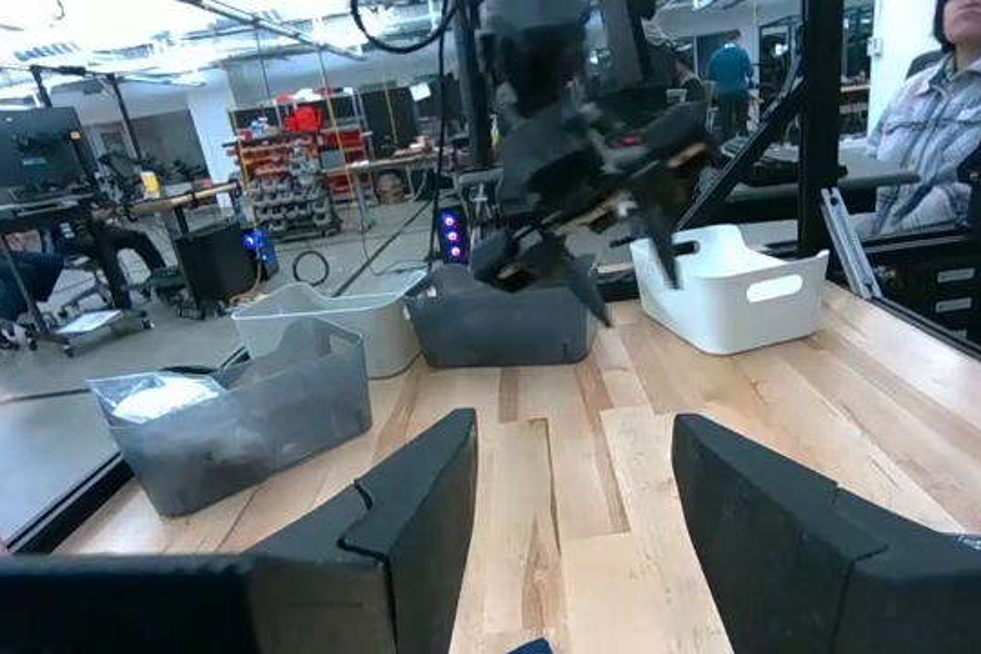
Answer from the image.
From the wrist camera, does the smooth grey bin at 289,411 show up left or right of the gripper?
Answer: left
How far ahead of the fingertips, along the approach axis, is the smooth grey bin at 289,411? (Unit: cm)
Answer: 26.0
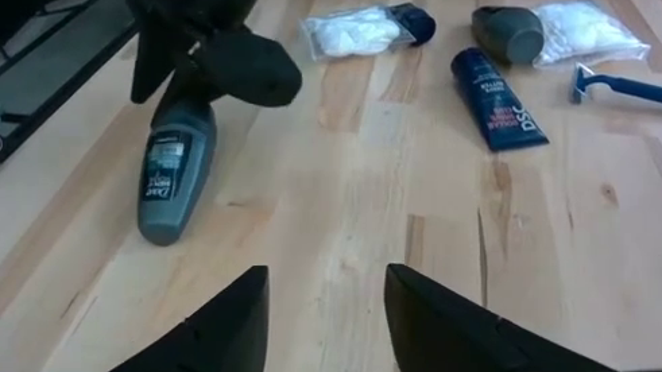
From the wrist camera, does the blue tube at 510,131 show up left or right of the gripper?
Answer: right
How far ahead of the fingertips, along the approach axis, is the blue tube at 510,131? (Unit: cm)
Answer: 23.0
